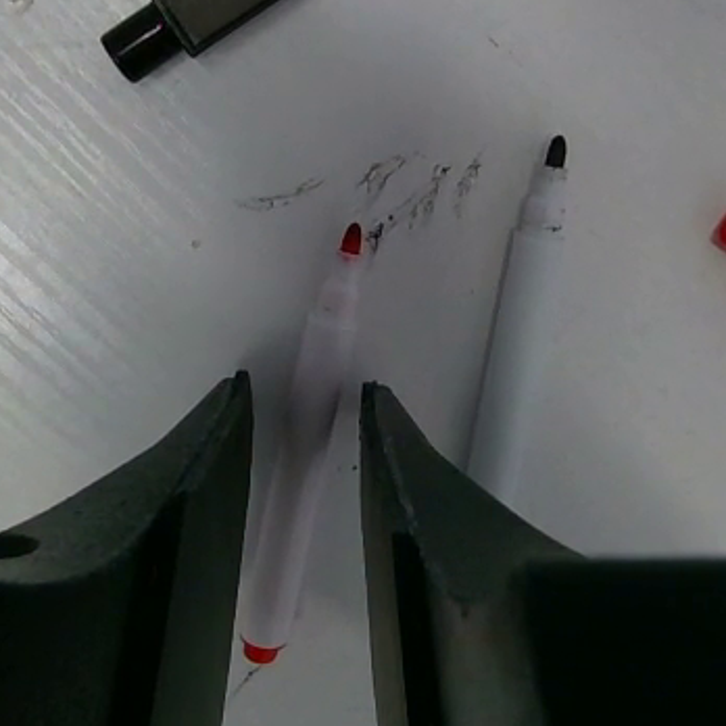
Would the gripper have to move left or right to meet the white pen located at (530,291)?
right
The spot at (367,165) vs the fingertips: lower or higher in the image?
higher
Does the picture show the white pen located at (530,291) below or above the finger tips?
above
